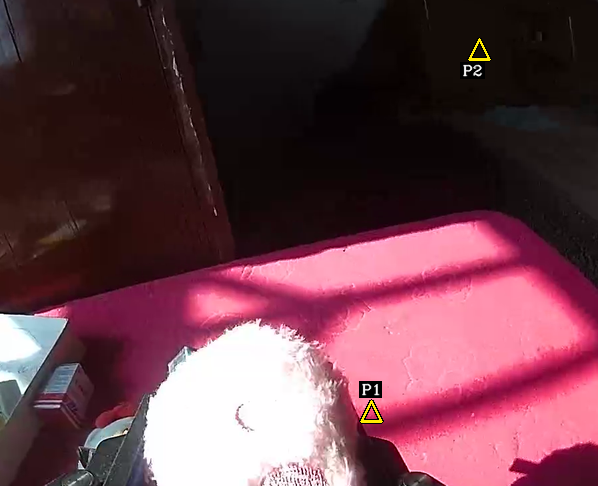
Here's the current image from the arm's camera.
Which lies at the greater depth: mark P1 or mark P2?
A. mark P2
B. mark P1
A
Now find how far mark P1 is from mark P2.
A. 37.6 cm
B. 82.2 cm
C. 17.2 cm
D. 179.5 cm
D
